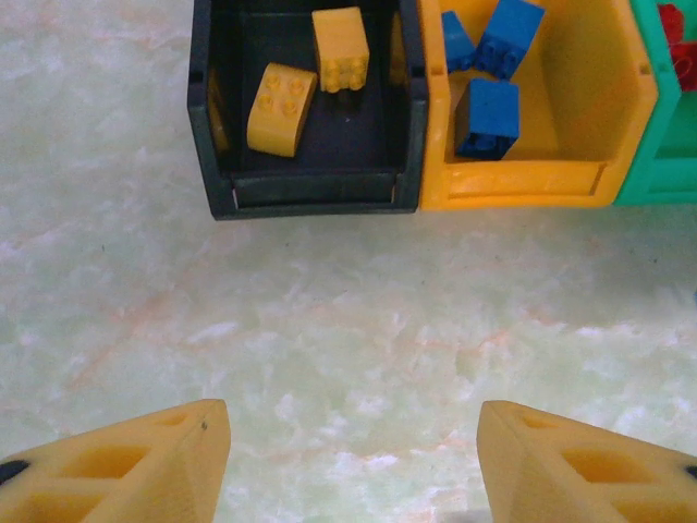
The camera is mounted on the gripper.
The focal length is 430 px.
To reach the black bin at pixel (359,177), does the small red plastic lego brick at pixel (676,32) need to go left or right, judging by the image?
left
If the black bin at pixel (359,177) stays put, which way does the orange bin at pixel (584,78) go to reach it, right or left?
left
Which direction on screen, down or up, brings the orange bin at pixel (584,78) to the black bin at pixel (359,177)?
down
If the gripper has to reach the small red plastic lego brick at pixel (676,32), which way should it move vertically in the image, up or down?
up
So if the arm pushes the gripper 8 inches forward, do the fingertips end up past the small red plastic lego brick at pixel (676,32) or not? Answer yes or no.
no
